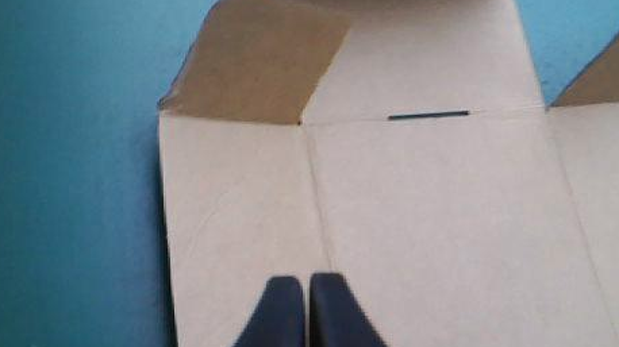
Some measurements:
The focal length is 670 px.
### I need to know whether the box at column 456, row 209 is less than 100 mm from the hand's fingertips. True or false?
false

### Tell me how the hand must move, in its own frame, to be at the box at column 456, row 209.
right 102 mm / down 119 mm / forward 290 mm

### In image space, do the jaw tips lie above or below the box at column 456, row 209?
below

